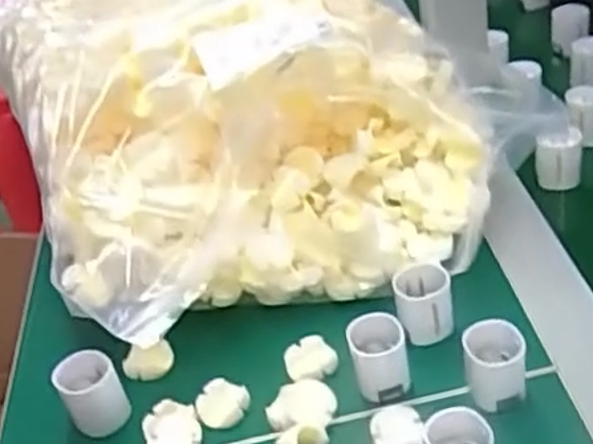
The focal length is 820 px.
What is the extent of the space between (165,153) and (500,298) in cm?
21.4

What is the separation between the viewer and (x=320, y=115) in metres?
0.536

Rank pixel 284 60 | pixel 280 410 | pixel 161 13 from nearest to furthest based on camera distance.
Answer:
pixel 280 410, pixel 284 60, pixel 161 13

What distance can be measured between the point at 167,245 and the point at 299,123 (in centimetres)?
12.3

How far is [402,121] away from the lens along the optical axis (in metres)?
0.545

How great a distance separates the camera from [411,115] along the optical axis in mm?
541

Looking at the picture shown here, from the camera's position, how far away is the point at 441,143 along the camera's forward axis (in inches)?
20.77

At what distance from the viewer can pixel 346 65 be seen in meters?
0.497

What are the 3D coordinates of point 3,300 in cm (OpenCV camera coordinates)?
(-31.2, 8.4, 90.8)

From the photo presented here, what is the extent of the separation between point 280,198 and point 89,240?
0.111m

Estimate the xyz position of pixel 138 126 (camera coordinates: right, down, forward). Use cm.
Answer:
(-9.1, -5.5, 49.1)

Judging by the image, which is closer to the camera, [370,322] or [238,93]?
[370,322]

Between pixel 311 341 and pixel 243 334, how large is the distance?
45 millimetres

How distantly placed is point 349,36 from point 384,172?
9.8 centimetres

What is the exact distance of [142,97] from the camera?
0.504 metres

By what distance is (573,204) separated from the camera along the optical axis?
2.022 feet

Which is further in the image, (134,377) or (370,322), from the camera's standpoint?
(134,377)

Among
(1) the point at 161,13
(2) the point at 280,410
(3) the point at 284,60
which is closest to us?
(2) the point at 280,410

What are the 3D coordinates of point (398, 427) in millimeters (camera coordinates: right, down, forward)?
(49, 99, 391)

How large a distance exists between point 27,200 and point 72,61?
1.221 metres

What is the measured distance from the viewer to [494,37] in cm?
68.5

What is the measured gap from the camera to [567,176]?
0.559m

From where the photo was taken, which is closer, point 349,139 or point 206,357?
point 206,357
